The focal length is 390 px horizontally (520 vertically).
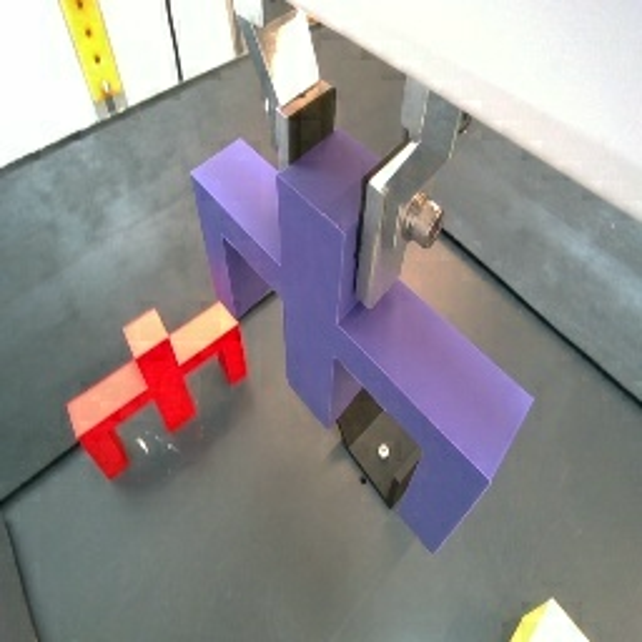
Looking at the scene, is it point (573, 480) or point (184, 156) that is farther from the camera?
point (184, 156)

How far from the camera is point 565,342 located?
455 millimetres

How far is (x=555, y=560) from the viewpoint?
0.341 meters

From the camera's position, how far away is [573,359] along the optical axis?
442 mm

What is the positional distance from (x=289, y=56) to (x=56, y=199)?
0.336 meters

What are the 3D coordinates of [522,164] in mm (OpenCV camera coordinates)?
(262, -150, 487)

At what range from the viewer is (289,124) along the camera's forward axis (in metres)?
0.139

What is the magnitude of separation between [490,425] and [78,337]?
1.272 ft

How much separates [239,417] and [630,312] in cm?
42.7

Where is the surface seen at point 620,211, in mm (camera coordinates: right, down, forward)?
(339, -93, 429)

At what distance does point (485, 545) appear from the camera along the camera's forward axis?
0.347 m

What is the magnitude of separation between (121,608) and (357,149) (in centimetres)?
33.6

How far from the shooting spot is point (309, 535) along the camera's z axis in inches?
13.86

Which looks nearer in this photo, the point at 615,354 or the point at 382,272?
the point at 382,272

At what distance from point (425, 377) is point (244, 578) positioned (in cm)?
25.9

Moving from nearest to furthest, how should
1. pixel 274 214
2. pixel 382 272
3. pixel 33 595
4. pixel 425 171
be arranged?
pixel 425 171 → pixel 382 272 → pixel 274 214 → pixel 33 595

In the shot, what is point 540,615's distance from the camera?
0.279 metres

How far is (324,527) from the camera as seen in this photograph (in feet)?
1.164

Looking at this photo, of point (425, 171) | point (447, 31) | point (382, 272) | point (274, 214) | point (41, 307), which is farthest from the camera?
point (41, 307)

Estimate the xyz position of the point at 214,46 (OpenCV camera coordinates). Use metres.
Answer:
(-0.128, -0.269, 0.504)

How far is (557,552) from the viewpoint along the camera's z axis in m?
0.344

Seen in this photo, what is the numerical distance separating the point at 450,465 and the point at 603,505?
1.065 feet

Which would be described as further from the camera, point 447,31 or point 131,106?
point 131,106
